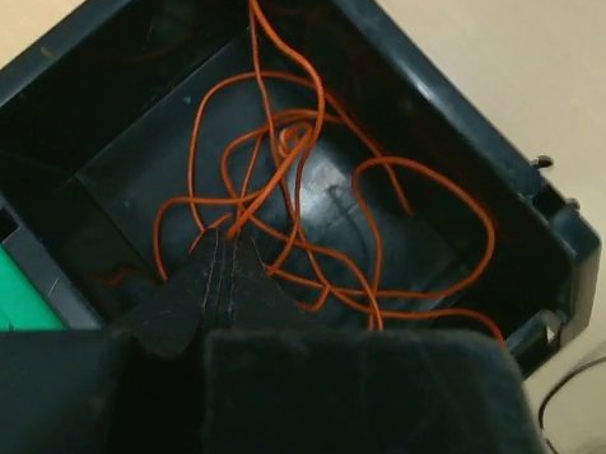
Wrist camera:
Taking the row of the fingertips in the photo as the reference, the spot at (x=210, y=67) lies above it.
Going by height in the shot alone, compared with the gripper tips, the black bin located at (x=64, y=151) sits higher.
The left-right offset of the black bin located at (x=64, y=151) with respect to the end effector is 0.060 m left.
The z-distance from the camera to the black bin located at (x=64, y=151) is 0.179 m.
